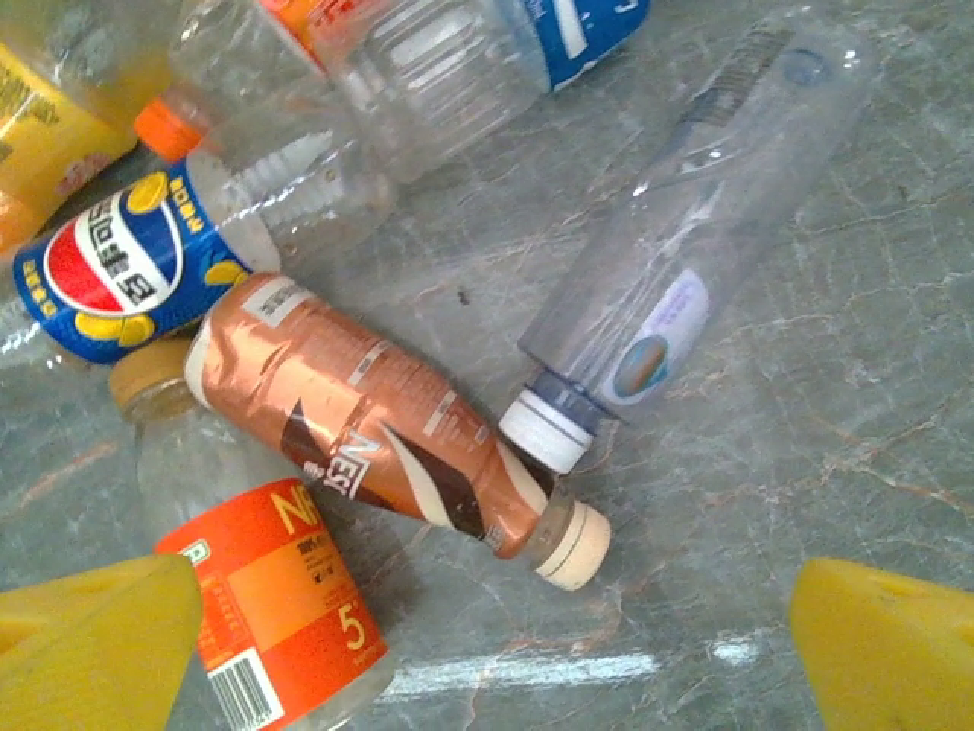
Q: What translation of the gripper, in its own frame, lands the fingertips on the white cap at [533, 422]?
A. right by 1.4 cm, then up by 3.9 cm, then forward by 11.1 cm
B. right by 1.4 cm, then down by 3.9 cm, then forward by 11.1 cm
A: B
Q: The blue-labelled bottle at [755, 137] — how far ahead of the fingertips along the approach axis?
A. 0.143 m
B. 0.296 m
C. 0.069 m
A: A
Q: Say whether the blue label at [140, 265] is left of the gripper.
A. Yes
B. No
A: A
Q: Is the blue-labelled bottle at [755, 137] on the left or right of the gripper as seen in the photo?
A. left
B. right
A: B
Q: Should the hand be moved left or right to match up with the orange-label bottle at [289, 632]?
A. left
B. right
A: A
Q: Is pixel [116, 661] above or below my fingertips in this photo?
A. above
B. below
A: B
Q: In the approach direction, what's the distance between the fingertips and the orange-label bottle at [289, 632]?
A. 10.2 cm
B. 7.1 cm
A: B
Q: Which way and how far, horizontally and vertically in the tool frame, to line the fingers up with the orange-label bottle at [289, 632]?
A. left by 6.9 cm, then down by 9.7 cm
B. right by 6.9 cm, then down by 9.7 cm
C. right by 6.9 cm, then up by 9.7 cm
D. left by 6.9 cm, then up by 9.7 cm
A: A
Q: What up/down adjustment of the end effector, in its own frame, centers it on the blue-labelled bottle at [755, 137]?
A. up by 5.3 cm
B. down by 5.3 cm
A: A
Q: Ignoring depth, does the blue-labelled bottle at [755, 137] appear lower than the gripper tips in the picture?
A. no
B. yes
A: A
